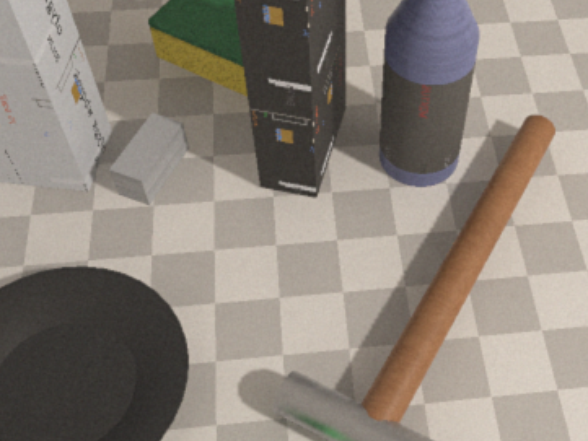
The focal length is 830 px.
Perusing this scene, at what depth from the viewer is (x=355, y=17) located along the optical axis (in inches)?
27.04

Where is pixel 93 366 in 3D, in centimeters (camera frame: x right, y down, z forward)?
(-11.9, 8.8, 51.0)

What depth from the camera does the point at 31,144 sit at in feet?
1.830

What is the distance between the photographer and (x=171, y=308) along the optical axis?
20.25 inches

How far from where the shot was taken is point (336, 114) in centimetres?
59.2

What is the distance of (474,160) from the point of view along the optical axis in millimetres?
592

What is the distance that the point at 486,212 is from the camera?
0.534 metres

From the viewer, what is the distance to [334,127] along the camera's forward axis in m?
0.595

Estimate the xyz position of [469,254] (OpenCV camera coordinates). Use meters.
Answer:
(0.111, 0.022, 0.516)

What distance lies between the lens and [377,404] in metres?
0.461

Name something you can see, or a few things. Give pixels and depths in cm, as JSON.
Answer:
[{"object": "box", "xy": [295, 36], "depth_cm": 46.1}, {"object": "bottle", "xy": [427, 70], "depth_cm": 48.9}, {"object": "hammer", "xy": [421, 342], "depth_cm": 48.2}]
